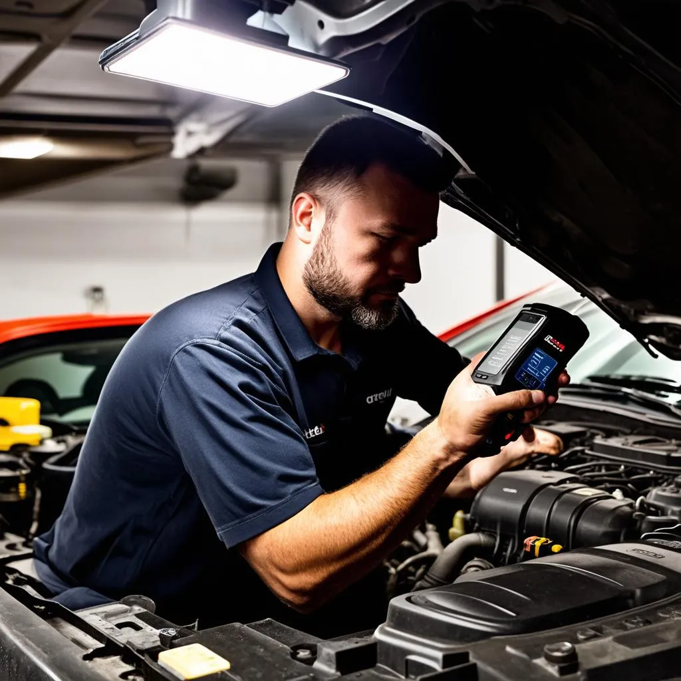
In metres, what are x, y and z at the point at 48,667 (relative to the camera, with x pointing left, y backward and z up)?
(0.38, -1.09, -0.42)

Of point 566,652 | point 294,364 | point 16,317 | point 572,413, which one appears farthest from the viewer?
point 16,317

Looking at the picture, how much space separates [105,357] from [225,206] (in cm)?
556

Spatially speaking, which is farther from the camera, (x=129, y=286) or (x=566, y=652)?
(x=129, y=286)

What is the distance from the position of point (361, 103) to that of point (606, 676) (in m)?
0.82

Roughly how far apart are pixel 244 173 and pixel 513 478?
22.1ft

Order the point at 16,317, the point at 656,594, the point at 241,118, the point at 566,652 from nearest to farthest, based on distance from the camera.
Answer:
1. the point at 566,652
2. the point at 656,594
3. the point at 241,118
4. the point at 16,317

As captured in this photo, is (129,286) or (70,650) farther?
(129,286)

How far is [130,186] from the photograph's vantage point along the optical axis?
7570 millimetres

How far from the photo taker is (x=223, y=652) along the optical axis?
3.34 feet

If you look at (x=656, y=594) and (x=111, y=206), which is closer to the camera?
(x=656, y=594)

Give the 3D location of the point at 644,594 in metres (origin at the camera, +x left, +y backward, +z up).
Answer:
(-0.38, -1.07, -0.32)

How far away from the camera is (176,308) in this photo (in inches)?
56.8

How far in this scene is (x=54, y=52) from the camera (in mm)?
4965

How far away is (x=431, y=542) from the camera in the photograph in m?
1.95

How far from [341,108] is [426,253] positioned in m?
1.62

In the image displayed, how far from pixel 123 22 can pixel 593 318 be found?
3.44 metres

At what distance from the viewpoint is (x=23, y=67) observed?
4047 millimetres

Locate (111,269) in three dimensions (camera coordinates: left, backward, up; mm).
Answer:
(2058, -7598, 636)

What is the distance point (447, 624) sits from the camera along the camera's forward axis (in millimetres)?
947

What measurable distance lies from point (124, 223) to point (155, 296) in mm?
722

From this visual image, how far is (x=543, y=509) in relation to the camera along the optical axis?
5.32 ft

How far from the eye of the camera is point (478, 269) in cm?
638
